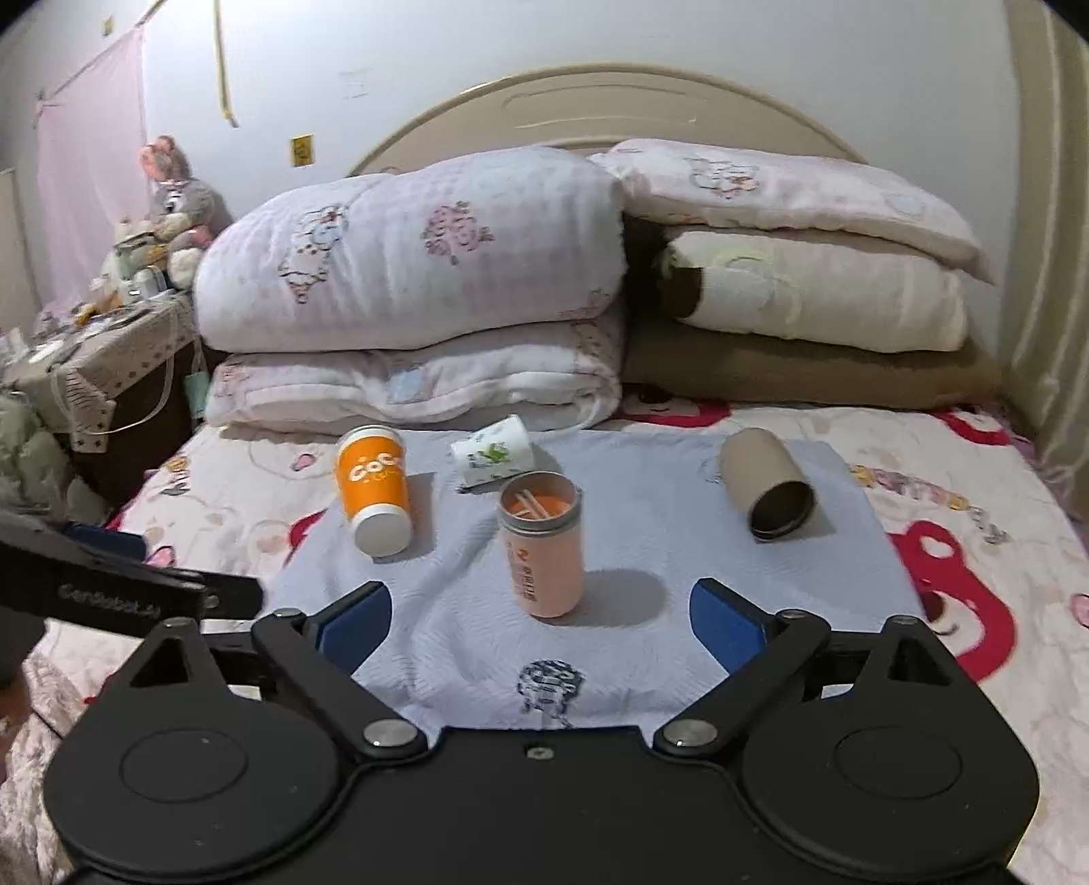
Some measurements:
Query: Say which is more distant from the camera: the headboard or the pink cylindrical cup near [538, 505].
1: the pink cylindrical cup
2: the headboard
Result: 2
Query: Length of the pink cylindrical cup near [538, 505]?
1: 260 millimetres
2: 121 millimetres
Result: 2
Query: open gripper how much for the pink cylindrical cup near [538, 505]?
1: 57 millimetres
2: 29 millimetres
3: 15 millimetres
4: 7 millimetres
Result: 1
Query: Determine the distance from the pale blue textured cloth near [463, 655] to the pink cylindrical cup near [538, 505].
1: 138 millimetres
2: 534 millimetres
3: 217 millimetres
4: 341 millimetres
Result: 1
Query: Which is at less depth: the bedsheet near [970, 474] or the tan cup near [761, 468]?
1: the tan cup
2: the bedsheet
Result: 1
